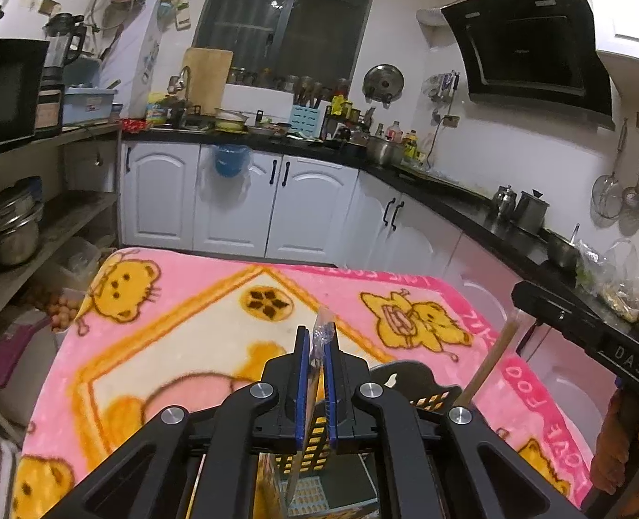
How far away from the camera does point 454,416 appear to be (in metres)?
0.062

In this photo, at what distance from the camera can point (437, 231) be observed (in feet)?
2.872

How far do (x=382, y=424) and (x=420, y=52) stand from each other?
7.852 feet

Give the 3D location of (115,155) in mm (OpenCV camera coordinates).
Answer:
(-990, -517, 1064)

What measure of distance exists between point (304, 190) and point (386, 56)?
4.154 ft

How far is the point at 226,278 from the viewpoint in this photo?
0.498 meters

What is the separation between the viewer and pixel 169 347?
324mm

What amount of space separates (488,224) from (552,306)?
2.314ft

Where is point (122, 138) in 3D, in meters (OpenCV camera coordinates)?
(-0.944, -0.598, 1.048)

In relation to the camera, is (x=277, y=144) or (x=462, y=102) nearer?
(x=277, y=144)

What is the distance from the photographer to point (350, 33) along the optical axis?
1.583m

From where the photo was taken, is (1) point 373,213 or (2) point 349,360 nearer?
(2) point 349,360

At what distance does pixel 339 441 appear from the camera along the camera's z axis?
64 mm

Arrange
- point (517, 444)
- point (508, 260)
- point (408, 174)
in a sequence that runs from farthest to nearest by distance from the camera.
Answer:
point (408, 174) > point (508, 260) > point (517, 444)

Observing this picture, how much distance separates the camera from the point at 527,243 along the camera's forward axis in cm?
67.8

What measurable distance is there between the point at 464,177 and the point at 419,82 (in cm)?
93.8

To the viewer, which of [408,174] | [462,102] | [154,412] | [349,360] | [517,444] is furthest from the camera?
[462,102]

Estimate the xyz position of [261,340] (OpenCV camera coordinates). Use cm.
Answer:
(-8.2, 11.4, 38.5)

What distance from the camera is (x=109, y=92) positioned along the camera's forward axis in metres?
0.848

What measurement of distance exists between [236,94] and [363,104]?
2.839 feet

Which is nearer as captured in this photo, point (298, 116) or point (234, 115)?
point (234, 115)

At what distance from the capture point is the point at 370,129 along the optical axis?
1.840 m

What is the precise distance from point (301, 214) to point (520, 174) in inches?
45.08
